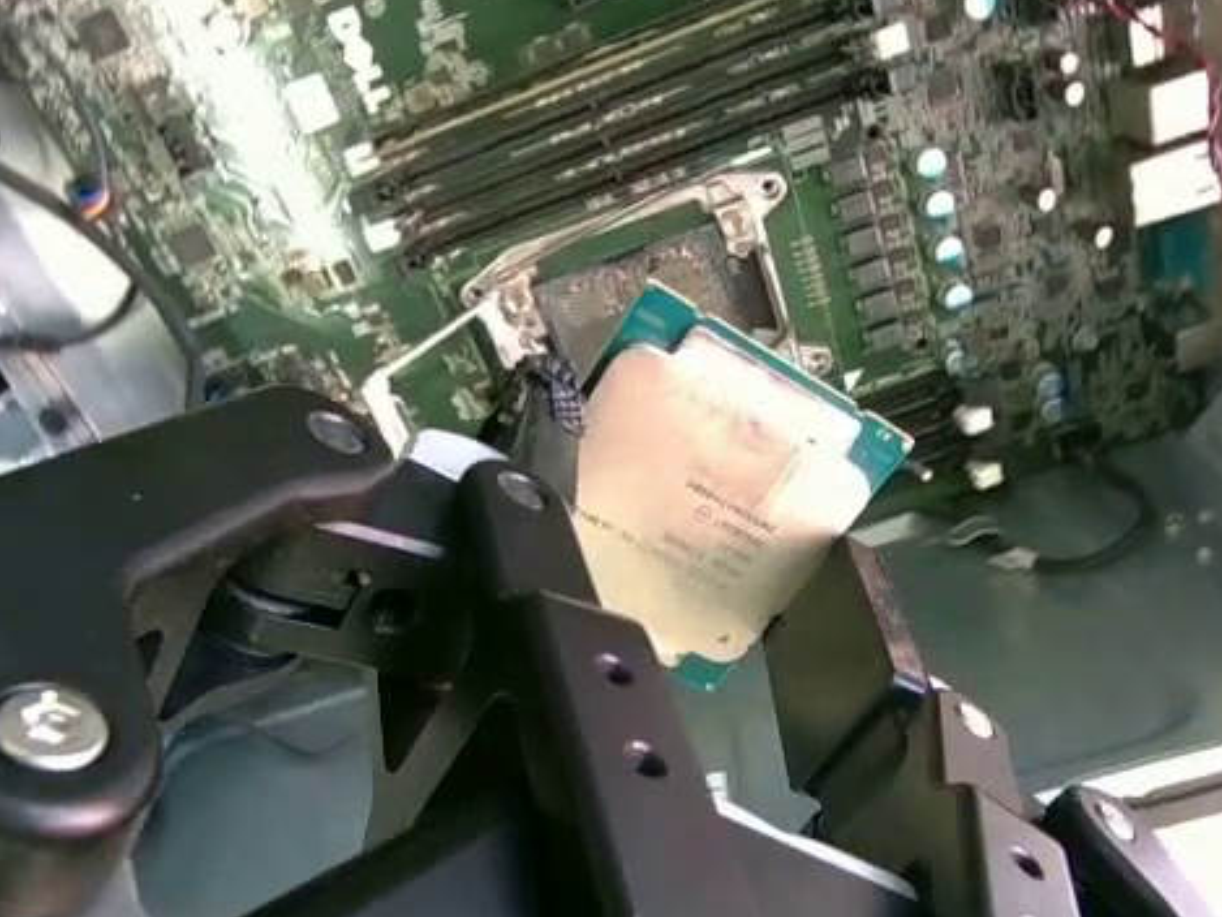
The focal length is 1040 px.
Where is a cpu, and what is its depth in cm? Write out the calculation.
Position in the image: (723, 501)
Edges: (584, 421), (815, 567)
Size in the image = sqrt((815 - 584)**2 + (567 - 421)**2) = 273 px
Actual size ~ 4.2 cm
Depth = focal length * actual size / size in the image = 1040 * 4.2 / 273 = 16.0 cm
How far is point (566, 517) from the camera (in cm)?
11.5
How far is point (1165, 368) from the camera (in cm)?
33.1
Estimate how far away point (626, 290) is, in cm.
31.6
